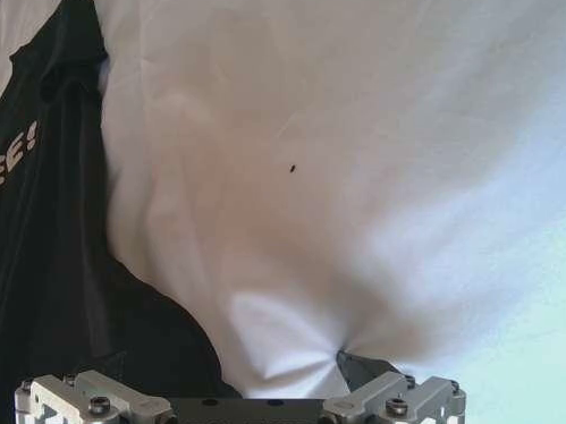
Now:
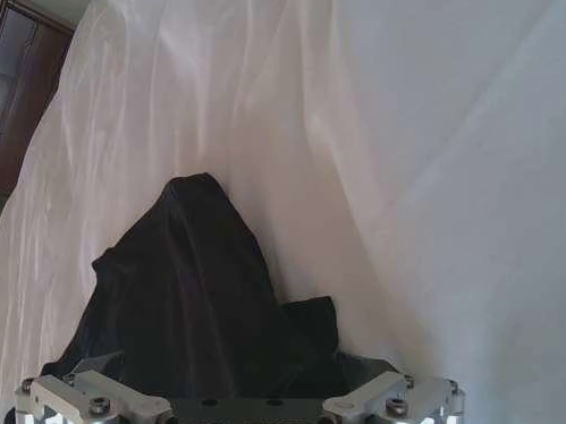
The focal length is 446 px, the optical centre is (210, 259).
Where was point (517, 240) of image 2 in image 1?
[193, 9]
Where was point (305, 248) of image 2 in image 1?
[122, 44]
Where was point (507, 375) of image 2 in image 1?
[174, 67]
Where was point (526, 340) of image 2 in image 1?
[183, 50]
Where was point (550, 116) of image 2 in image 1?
out of view
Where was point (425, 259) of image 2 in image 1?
[163, 28]
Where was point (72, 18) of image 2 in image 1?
out of view
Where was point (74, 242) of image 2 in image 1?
out of view
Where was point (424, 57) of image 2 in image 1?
out of view
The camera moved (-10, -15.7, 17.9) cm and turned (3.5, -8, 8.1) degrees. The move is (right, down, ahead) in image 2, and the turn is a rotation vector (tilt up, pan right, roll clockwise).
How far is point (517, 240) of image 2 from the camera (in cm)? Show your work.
Match in image 1: (193, 9)
Lens distortion: small
Corrected for the turn = (193, 9) rotated by (-3.5, 8, -8.1) degrees = (223, 44)
Disparity in x = 223 - 517 = -294 px
Pixels from centre = 223 - 210 = 13 px
Depth = (focal length * move right - pixels from centre * move ahead) / disparity = (446 * (-10) - 13 * 17.9) / (-294) = (-4460 - 232.7) / (-294) = -4692.7 / (-294) = 16.0 cm
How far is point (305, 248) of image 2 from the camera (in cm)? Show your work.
Match in image 1: (122, 44)
Lens distortion: small
Corrected for the turn = (122, 44) rotated by (-3.5, 8, -8.1) degrees = (161, 90)
Disparity in y = 90 - 248 = -158 px
Pixels from centre = 90 - 259 = -169 px
Depth = (focal length * move down - pixels from centre * move ahead) / disparity = (446 * (-15.7) - (-169) * 17.9) / (-158) = (-7002.2 - (-3025.1)) / (-158) = -3977.1 / (-158) = 25.2 cm
